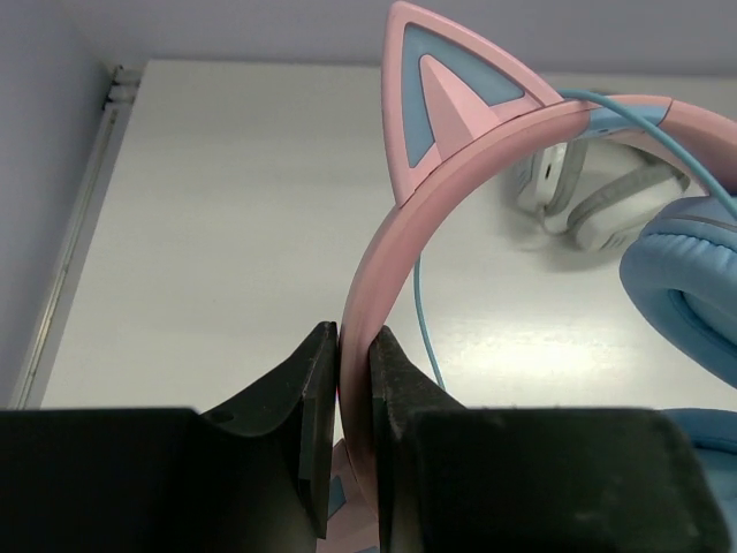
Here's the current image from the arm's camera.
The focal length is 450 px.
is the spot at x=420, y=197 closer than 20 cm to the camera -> Yes.
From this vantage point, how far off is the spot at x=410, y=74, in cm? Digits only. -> 11.8
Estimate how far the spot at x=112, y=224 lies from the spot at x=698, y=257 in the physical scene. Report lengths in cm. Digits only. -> 55.9
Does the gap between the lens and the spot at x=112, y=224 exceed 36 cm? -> Yes.
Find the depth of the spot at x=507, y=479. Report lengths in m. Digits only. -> 0.031
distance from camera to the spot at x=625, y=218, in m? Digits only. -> 0.423
